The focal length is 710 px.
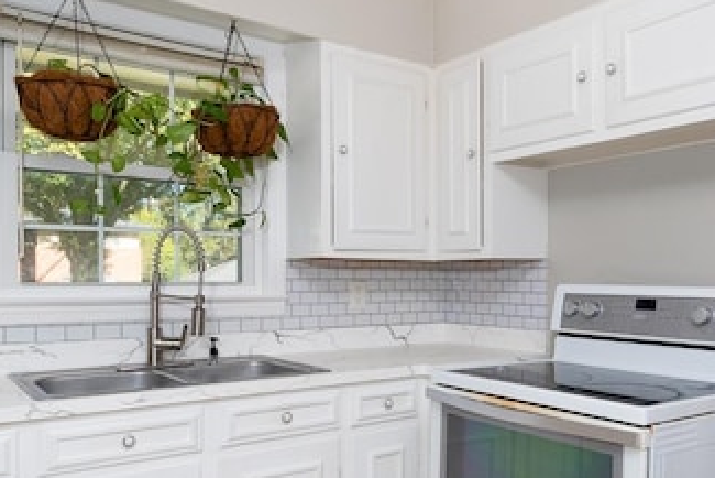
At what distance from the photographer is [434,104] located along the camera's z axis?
2.95 metres

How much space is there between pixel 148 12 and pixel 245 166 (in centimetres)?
60

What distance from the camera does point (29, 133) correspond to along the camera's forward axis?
2403 millimetres

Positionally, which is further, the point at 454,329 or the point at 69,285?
the point at 454,329

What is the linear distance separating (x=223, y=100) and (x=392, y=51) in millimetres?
730

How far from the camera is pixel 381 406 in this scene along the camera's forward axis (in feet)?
7.69

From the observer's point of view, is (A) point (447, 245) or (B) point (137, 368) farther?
(A) point (447, 245)

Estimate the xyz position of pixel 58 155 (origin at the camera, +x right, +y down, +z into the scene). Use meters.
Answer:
(-0.99, -0.27, 2.46)

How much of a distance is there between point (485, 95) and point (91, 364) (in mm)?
1692

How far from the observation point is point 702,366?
1.96m

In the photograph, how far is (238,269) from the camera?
2844 mm

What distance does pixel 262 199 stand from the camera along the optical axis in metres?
2.85

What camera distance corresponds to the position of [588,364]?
2290 mm

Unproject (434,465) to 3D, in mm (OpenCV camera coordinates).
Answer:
(243, 713, 2156)

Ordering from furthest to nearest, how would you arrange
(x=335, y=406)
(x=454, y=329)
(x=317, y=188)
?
1. (x=454, y=329)
2. (x=317, y=188)
3. (x=335, y=406)

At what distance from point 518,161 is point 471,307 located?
2.54ft

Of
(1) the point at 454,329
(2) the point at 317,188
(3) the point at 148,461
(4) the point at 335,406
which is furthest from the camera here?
(1) the point at 454,329

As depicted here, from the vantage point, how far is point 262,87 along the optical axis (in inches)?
113

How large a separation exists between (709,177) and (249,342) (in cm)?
171

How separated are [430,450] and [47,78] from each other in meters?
1.59

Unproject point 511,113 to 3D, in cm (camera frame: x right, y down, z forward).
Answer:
(56, -44, 257)

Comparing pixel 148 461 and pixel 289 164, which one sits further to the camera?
pixel 289 164

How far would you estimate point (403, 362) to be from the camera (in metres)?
2.49
